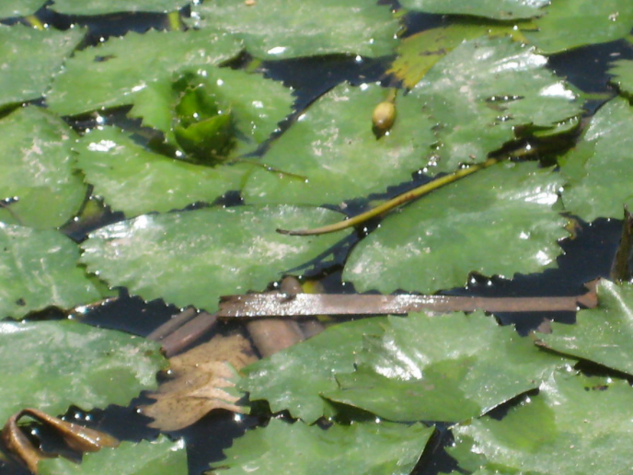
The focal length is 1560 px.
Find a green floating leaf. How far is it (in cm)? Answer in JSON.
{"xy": [590, 434], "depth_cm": 35.6}
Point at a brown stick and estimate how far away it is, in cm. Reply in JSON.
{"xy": [385, 305], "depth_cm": 39.3}
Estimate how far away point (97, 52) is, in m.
0.464
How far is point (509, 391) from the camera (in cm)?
36.6
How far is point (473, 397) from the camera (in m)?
0.366
